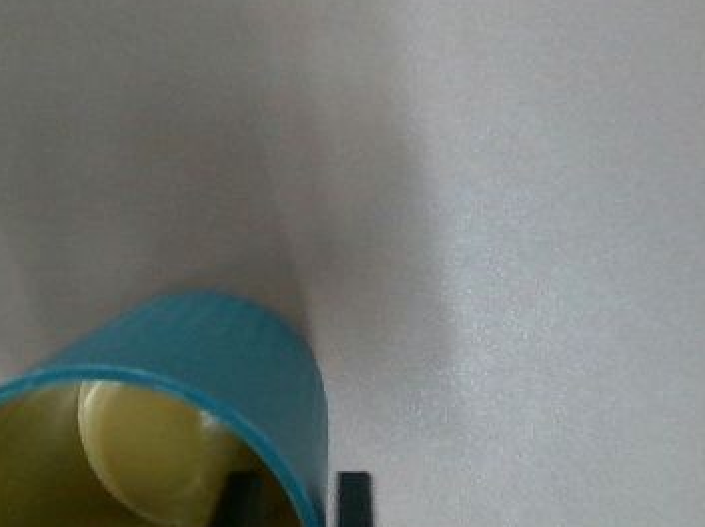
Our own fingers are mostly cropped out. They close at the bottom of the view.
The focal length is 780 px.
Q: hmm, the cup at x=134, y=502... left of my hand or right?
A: left
